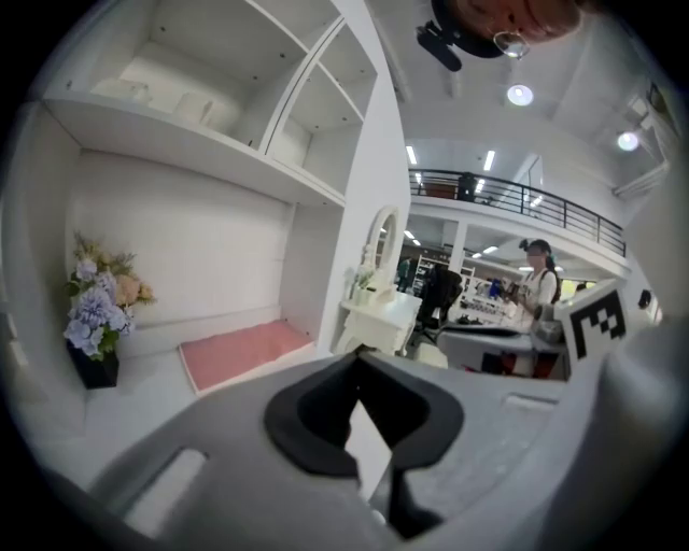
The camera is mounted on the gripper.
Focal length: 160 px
Operator: Camera distance of the spot at pixel x=455, y=243?
Robot: 3.17 m
Operator: am i right that the spot at pixel x=343, y=141 is further from camera than the spot at pixel x=345, y=311
Robot: no
Operator: How much farther into the scene does the spot at pixel x=214, y=167 lie than the spot at pixel x=241, y=390?
Robot: 0.21 m
Operator: Please report the distance between the lens and the spot at pixel x=482, y=220.
Robot: 2.84 m
Operator: Please give distance of the spot at pixel x=474, y=146 from the spot at pixel x=241, y=390.
Robot: 5.58 m
Operator: I'd like the distance from the camera to the spot at pixel x=474, y=146.
Robot: 2.95 m
